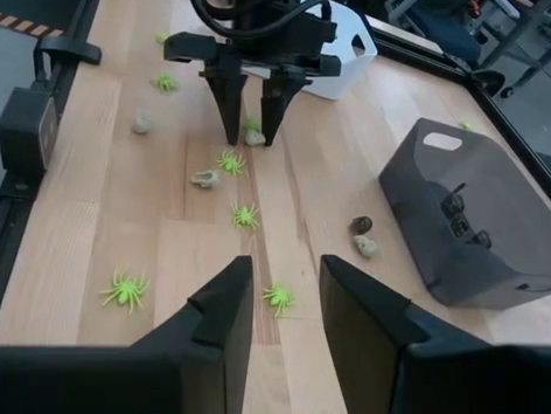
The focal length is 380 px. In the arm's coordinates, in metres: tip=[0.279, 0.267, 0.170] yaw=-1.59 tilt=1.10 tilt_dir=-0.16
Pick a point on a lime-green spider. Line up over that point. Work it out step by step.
Lime-green spider: pixel (125, 291)
Going straight down, the gripper lands at: (187, 408)
Gap right in the image ≈ -0.051 m
Gap up in the image ≈ 0.067 m
Image right, in the arm's axes = (cos(yaw), sin(yaw)) = (cos(-1.59), sin(-1.59)) = (-0.019, -1.000)
Image up, in the arm's axes = (-sin(yaw), cos(yaw)) = (1.000, -0.019)
Move = gap right × image right + gap up × image up = -0.051 × (-0.019, -1.000) + 0.067 × (1.000, -0.019) = (0.068, 0.050) m
New position = tip + move = (0.279, 0.267) + (0.068, 0.050) = (0.347, 0.317) m
Distance to move = √(0.068² + 0.050²) = 0.084 m
Lined up already (within 0.02 m)? 0.084 ≥ 0.02, so no
